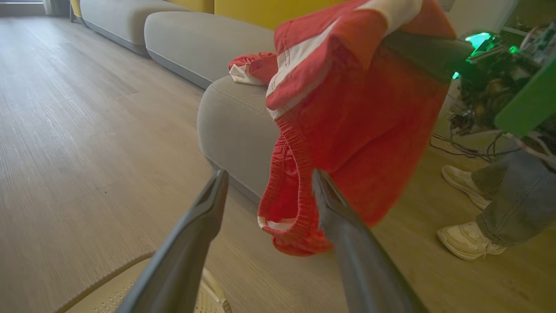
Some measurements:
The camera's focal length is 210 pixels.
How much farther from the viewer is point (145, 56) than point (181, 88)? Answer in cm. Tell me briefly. Along the optical axis, point (145, 56) is offset behind point (181, 88) by 32.8 centimeters.
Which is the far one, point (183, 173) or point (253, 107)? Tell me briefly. As for point (183, 173) and point (253, 107), the farther away is point (183, 173).
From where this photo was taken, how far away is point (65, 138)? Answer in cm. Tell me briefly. Point (65, 138) has a depth from the camera of 79.4 centimeters.
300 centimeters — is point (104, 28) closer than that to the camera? yes
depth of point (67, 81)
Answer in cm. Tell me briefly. The range from the camera to point (67, 81) is 114.4 centimeters.
